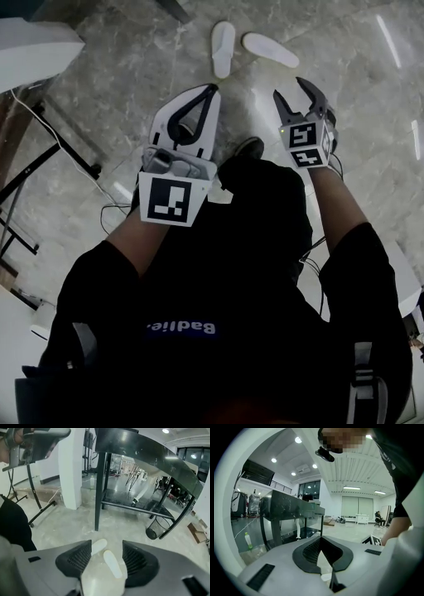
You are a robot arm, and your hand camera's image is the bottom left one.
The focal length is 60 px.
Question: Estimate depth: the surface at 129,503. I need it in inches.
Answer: Around 24.7 inches.

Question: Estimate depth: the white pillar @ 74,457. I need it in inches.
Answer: Around 19.9 inches.

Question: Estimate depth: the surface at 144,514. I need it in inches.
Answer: Around 42.3 inches.

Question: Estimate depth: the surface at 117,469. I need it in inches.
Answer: Around 109.2 inches.

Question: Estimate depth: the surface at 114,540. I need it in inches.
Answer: Around 25.3 inches.

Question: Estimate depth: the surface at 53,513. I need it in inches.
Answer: Around 31.1 inches.

